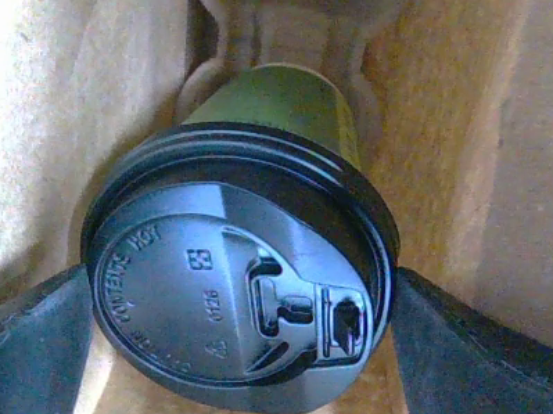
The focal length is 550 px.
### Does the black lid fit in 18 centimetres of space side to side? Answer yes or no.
yes

